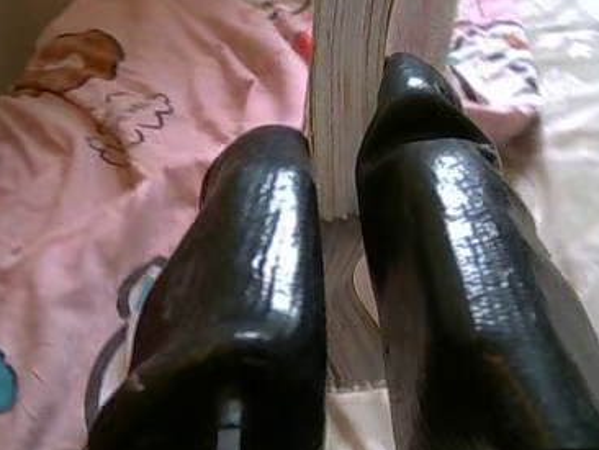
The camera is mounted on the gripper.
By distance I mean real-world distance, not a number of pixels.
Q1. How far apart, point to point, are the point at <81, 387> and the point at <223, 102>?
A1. 38.5cm

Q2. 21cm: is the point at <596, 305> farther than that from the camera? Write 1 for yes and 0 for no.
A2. 1

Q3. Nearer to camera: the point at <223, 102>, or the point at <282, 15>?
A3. the point at <223, 102>

